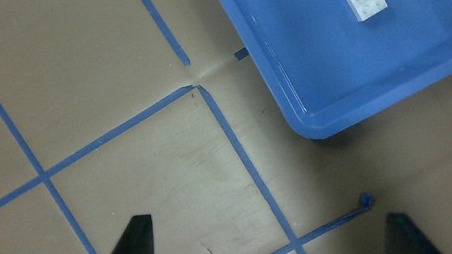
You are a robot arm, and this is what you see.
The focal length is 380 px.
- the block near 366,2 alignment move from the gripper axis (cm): right: 13.3, then up: 12.0
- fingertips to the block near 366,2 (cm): 34.8
